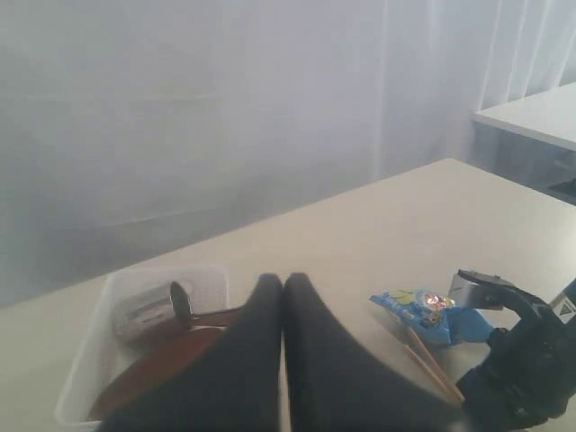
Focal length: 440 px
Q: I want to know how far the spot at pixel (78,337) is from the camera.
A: about 591 mm
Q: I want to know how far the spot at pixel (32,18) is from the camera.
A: about 747 mm
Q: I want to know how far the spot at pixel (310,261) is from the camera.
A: about 744 mm
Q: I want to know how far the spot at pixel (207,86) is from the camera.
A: about 955 mm
